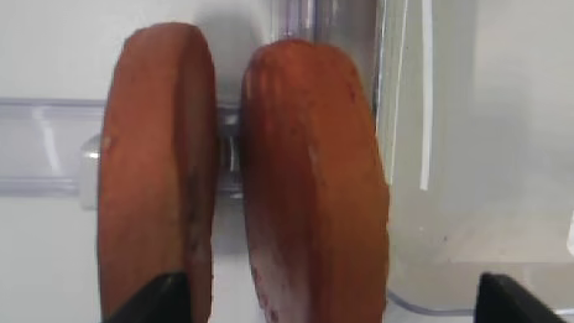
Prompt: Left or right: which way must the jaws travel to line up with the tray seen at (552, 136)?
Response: right

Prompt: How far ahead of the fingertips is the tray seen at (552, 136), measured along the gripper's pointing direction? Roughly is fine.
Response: approx. 12 centimetres

